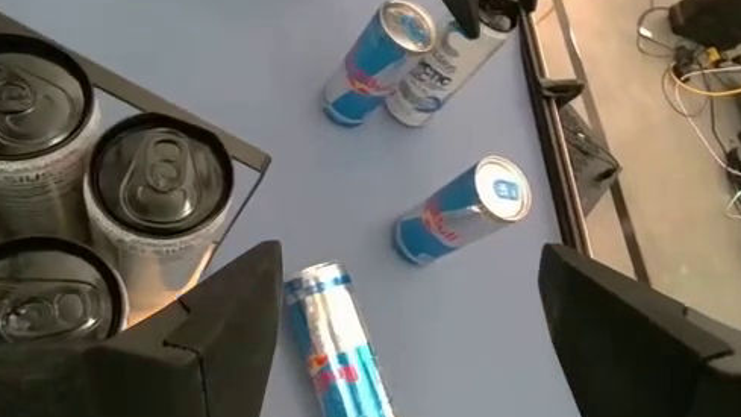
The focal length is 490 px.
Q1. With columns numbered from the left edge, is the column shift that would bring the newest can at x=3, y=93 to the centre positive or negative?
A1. Positive

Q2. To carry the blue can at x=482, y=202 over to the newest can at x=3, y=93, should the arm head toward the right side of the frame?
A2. No

